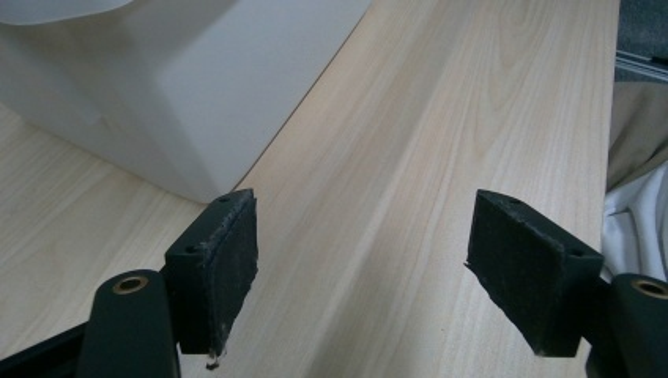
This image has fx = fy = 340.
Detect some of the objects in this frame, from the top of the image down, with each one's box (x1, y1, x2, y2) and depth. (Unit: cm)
1. white plastic container: [0, 0, 370, 202]; 11.6 cm
2. white cloth: [602, 162, 668, 282]; 25.4 cm

